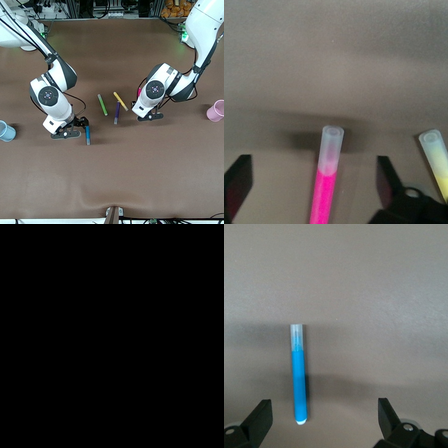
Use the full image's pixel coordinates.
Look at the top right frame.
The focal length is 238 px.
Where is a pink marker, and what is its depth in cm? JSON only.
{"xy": [327, 187], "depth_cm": 19.1}
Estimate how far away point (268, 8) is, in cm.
15.0
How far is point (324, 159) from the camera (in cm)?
18.3
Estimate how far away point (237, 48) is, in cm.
16.1
